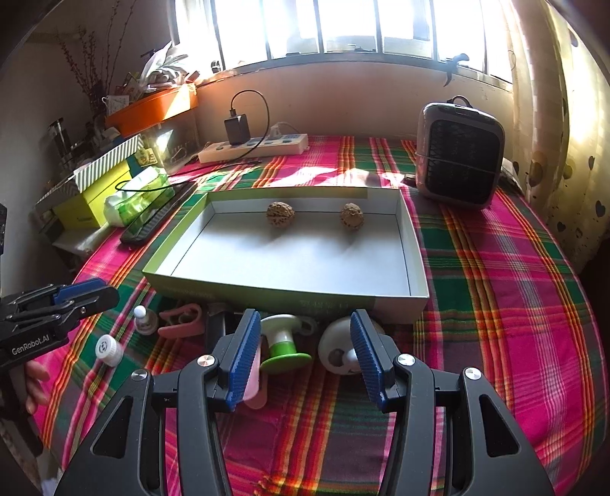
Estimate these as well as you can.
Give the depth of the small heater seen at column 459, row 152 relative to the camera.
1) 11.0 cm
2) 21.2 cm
2) 21.2 cm

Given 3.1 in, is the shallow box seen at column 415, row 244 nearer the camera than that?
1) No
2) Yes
1) No

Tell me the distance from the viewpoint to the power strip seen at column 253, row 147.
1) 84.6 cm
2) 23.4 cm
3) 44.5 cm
3) 44.5 cm

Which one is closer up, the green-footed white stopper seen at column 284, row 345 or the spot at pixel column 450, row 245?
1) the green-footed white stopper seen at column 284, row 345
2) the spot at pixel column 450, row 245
1) the green-footed white stopper seen at column 284, row 345

